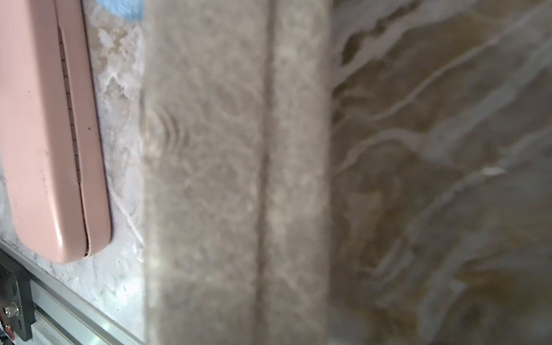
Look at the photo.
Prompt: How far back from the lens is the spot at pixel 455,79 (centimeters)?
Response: 8.8 centimeters

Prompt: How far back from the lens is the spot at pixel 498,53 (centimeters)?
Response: 8.3 centimeters

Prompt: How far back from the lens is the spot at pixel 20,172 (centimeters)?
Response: 16.1 centimeters

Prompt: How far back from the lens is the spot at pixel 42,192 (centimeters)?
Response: 15.1 centimeters

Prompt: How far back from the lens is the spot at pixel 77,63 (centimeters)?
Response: 15.2 centimeters

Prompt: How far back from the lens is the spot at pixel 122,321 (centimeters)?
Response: 19.4 centimeters

